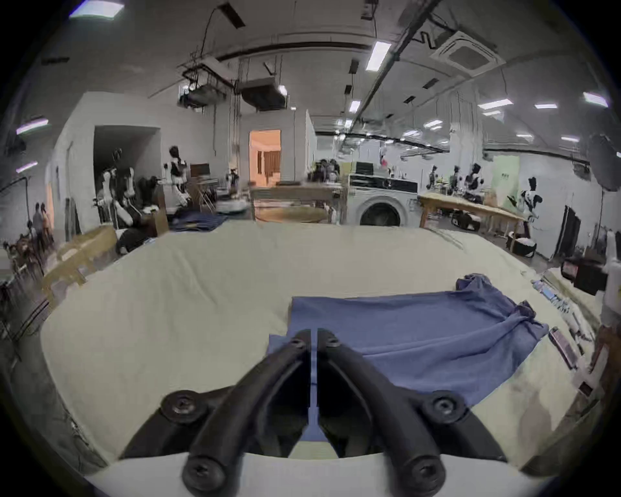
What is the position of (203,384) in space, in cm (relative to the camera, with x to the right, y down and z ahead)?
(-15.7, 19.8, 19.1)

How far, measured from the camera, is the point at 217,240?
27.95 inches

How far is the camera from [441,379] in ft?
0.638

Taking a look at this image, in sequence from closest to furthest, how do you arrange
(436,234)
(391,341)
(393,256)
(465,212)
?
(391,341)
(393,256)
(436,234)
(465,212)

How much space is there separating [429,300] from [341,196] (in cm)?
121.2

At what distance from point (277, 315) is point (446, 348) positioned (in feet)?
1.102

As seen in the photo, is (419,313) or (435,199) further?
(435,199)

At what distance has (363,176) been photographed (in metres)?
1.272

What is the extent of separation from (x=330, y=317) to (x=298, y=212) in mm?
1626

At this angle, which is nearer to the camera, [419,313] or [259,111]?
[419,313]

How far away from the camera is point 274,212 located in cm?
186.7

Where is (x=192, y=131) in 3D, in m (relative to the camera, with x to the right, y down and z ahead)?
(-3.470, -3.460, 3.951)

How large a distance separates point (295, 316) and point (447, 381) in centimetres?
30.2

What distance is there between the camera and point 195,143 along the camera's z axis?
165.42 inches

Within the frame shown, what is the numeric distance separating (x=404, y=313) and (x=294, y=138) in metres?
6.348

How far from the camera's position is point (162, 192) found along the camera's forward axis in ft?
11.201

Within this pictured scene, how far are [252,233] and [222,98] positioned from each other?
599.9 cm

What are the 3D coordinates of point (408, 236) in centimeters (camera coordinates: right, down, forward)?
(47.8, -6.1, 82.7)

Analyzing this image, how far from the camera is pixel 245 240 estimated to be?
28.37 inches

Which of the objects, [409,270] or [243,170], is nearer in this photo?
[409,270]

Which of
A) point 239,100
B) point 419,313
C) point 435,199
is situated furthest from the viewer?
point 239,100

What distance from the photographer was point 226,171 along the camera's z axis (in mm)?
5146

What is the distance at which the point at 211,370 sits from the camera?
0.707 ft
